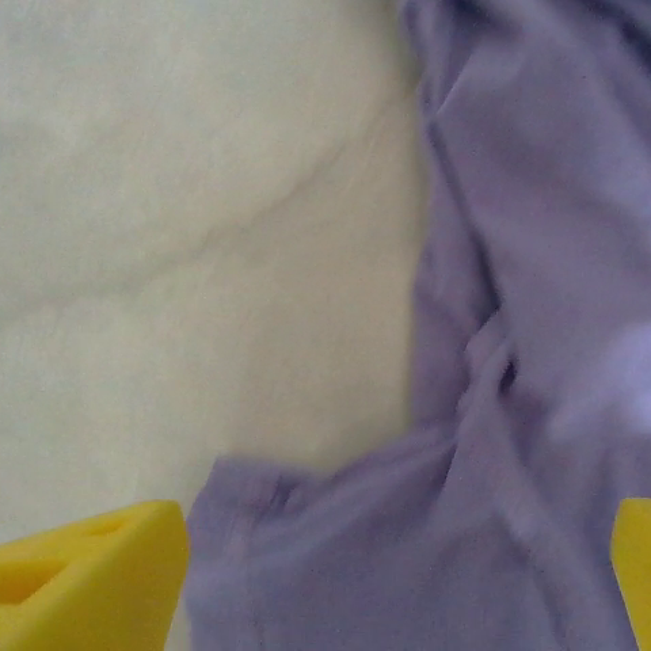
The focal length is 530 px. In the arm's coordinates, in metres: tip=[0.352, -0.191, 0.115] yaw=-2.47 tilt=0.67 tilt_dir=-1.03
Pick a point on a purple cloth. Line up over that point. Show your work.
Purple cloth: pixel (624, 353)
Spot straight below the gripper: (371, 486)
Error right in the picture ≈ 0.080 m
Error up in the picture ≈ 0.043 m
Picture right, in the arm's axes = (cos(yaw), sin(yaw)) = (cos(-2.47), sin(-2.47)) = (-0.783, -0.622)
Picture up, in the arm's axes = (-sin(yaw), cos(yaw)) = (0.622, -0.783)
Move = error right · picture right + error up · picture up = 0.080 · (-0.783, -0.622) + 0.043 · (0.622, -0.783) = (-0.036, -0.083) m
Goal = tip + move = (0.352, -0.191) + (-0.036, -0.083) = (0.316, -0.274) m
Distance to move = √((-0.036)² + (-0.083)²) = 0.090 m
Lined up already (within 0.02 m)? 0.090 ≥ 0.02, so no
